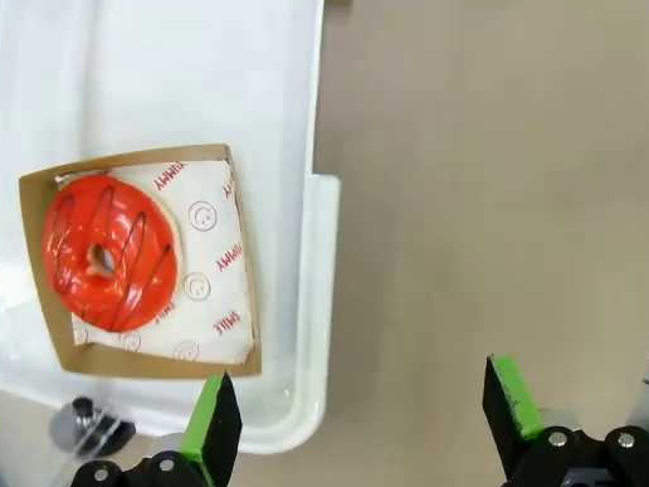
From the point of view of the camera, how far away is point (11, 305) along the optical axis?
0.29m

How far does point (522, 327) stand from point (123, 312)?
251 millimetres

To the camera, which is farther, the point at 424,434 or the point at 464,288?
the point at 424,434

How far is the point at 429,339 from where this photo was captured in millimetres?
283

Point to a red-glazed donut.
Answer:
[105,259]

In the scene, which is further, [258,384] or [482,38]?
[258,384]

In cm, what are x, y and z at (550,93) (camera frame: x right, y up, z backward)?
(13.8, 9.2, -24.5)

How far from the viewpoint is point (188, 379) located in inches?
10.26

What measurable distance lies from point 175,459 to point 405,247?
0.20 meters

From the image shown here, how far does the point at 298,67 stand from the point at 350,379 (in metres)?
0.20

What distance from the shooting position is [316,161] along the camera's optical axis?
260mm

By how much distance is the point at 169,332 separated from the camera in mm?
280

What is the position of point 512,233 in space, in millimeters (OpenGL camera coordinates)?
(116, 6, -266)

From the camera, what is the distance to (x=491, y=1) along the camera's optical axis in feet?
0.77

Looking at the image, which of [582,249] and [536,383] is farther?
[536,383]

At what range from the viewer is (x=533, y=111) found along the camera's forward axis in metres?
0.25

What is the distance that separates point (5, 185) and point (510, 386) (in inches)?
12.93

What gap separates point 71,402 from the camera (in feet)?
0.90
